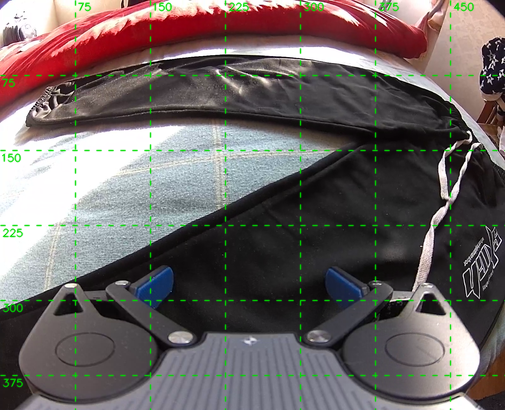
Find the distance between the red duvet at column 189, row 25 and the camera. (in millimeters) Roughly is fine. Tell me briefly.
410 millimetres, roughly.
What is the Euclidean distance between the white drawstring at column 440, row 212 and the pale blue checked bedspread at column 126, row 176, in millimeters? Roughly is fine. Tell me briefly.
About 314 millimetres, straight-line.
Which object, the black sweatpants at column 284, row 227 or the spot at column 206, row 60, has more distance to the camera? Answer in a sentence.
The spot at column 206, row 60 sits farther back.
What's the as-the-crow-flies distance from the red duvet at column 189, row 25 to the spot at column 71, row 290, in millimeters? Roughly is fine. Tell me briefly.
Best guess: 588 millimetres.
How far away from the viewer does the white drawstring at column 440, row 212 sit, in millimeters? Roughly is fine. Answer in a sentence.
The white drawstring at column 440, row 212 sits about 182 millimetres away.
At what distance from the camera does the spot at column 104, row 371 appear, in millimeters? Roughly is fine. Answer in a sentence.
I'd say 38 millimetres.
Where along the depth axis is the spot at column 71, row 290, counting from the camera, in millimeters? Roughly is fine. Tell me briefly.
About 73 millimetres from the camera.
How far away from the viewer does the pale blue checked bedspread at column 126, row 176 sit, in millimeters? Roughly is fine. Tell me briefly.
Roughly 200 millimetres.
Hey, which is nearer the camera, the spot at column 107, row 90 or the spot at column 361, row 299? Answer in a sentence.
The spot at column 361, row 299 is in front.
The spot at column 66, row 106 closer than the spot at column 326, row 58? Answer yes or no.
Yes
